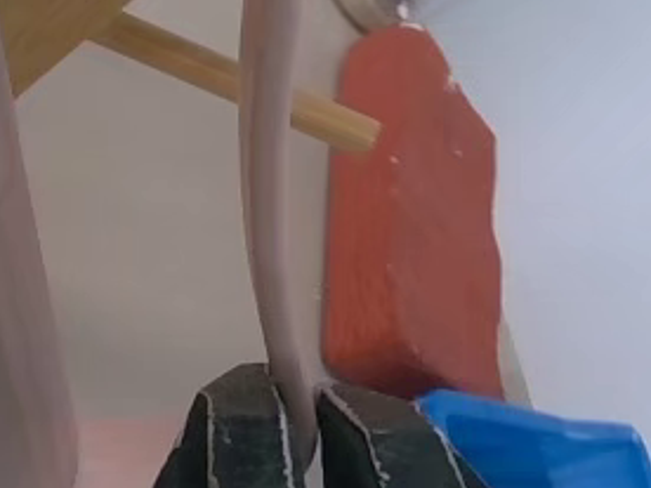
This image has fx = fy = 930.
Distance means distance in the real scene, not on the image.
A straight line from the spot at column 416, row 260 to the spot at column 338, row 439 would be 367 millimetres long.
From the camera's viewpoint, the farther of the spot at column 274, row 156 and the spot at column 416, row 260 is the spot at column 416, row 260.
Of the two, the spot at column 437, row 286 and the spot at column 1, row 387, the one nearest the camera is the spot at column 1, row 387.
The depth of the spot at column 194, row 449 is 75 millimetres.
Looking through the camera, the spot at column 404, row 366 is about 413 millimetres away.
The z-distance from the camera to the spot at column 338, row 439 is 82 millimetres.
Straight-line distance, the spot at column 274, row 156 to the spot at column 404, row 366: 341 millimetres.
